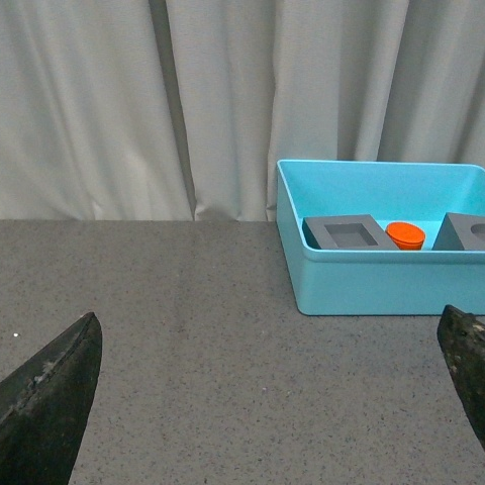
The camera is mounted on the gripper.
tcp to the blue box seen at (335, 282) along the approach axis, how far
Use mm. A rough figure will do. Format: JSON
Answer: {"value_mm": 288}
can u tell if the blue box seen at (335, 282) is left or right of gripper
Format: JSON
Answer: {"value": "right"}
